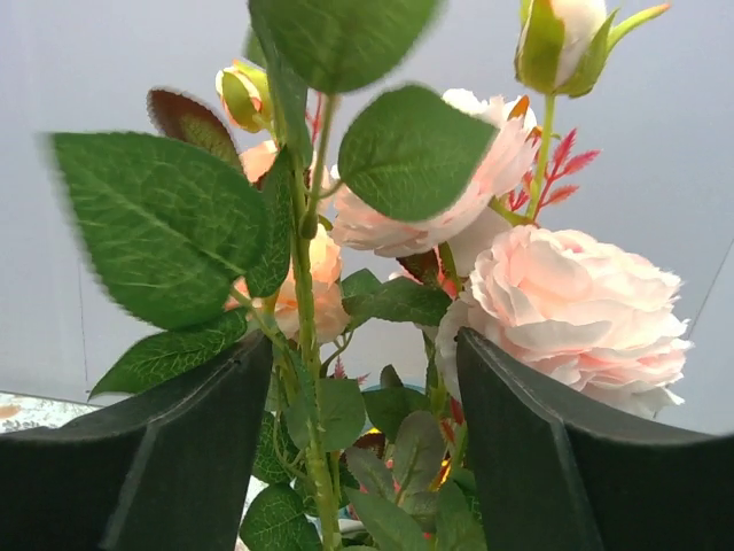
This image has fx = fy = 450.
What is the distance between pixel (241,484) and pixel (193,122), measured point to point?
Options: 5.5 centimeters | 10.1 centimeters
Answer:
10.1 centimeters
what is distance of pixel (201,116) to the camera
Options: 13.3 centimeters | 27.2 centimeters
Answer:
13.3 centimeters
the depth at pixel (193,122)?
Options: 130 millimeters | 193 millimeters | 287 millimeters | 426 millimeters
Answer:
130 millimeters
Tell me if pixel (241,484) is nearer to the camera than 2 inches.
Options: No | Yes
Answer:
No
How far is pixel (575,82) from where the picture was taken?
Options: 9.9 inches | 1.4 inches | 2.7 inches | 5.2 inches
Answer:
5.2 inches
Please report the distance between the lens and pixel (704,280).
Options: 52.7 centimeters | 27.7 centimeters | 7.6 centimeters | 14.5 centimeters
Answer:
52.7 centimeters
